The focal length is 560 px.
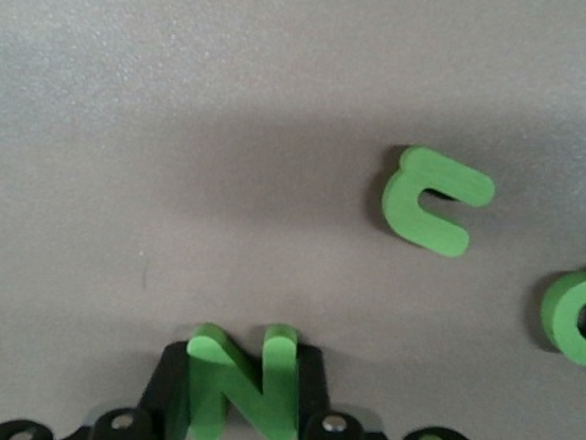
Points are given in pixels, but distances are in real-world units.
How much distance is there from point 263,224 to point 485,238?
6.0 centimetres

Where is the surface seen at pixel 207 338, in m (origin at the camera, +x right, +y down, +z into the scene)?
(-0.023, 0.032, 0.152)

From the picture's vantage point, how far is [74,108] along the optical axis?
0.146 metres

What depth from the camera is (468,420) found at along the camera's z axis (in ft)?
0.538

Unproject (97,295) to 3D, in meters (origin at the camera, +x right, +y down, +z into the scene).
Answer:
(-0.055, 0.021, 0.157)

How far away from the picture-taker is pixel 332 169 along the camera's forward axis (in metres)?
0.150

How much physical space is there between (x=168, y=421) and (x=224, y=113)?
77 millimetres

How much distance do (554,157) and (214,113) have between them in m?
0.091

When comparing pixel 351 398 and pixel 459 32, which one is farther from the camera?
pixel 351 398

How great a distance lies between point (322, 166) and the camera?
0.490 ft

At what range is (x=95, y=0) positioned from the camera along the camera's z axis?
0.141 metres

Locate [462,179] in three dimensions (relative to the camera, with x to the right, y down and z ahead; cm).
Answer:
(4.3, -1.0, 14.2)

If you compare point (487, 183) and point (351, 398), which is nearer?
point (487, 183)

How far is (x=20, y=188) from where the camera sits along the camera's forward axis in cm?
15.1

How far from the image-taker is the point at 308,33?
142 mm

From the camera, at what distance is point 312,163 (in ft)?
0.490

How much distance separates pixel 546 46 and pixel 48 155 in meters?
0.135

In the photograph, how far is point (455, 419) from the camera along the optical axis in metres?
0.164

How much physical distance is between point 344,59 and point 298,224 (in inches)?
1.78

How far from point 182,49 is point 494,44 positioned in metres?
0.081
